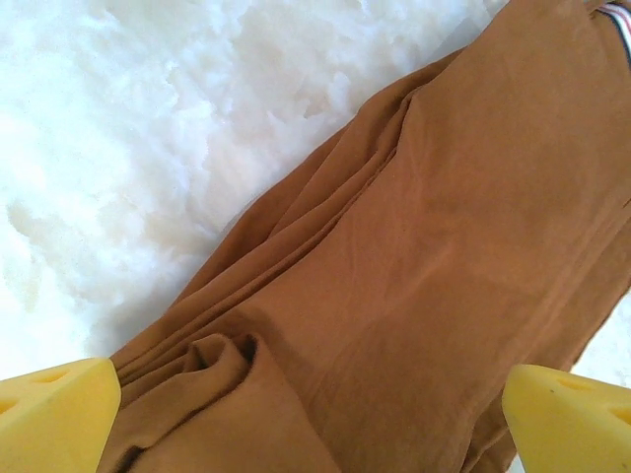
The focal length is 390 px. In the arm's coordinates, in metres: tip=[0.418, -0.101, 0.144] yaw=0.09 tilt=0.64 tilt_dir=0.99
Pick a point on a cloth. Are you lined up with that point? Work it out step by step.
Cloth: pixel (446, 246)
Spot straight below the gripper: (216, 311)
Gap right in the picture ~ 0.150 m
Gap up in the picture ~ 0.035 m
Picture right, in the arm's axes = (cos(yaw), sin(yaw)) = (cos(0.09), sin(0.09)) = (0.996, 0.090)
Picture up, in the arm's axes = (-sin(yaw), cos(yaw)) = (-0.090, 0.996)
Move = gap right * picture right + gap up * picture up = 0.150 * (0.996, 0.090) + 0.035 * (-0.090, 0.996) = (0.146, 0.048) m
New position = tip + move = (0.418, -0.101) + (0.146, 0.048) = (0.564, -0.053) m
Distance to move = sqrt(0.146**2 + 0.048**2) = 0.154 m
Lined up (within 0.02 m)? 0.154 >= 0.02, so no
